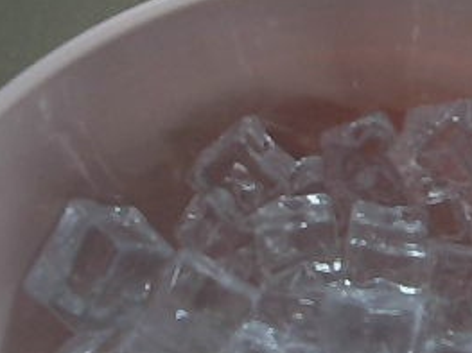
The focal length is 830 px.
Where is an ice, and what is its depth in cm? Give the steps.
Pixel: (101, 258)
Opposite edges: (66, 322), (132, 207)
Apparent span = √((132 - 66)² + (322 - 207)²) = 133 px
True span ≈ 3.1 cm
Distance from the camera = focal length · true span / apparent span = 830 · 3.1 / 133 = 19.3 cm
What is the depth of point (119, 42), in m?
0.148
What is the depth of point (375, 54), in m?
0.177
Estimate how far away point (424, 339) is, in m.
0.192
